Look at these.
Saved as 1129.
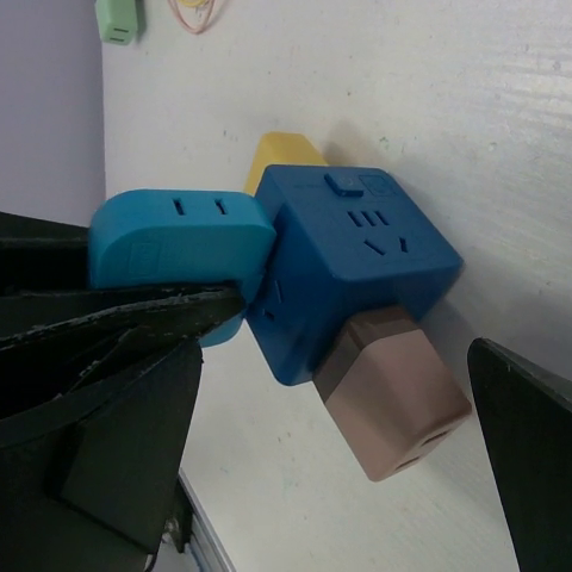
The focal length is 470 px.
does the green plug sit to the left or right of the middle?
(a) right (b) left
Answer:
(b)
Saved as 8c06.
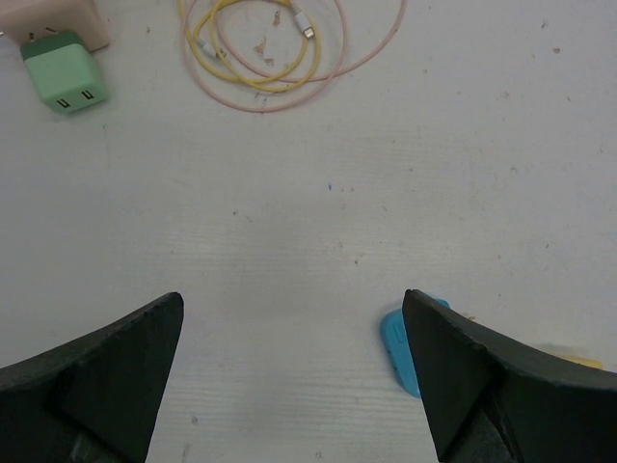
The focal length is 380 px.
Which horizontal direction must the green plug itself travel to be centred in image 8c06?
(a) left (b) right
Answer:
(b)
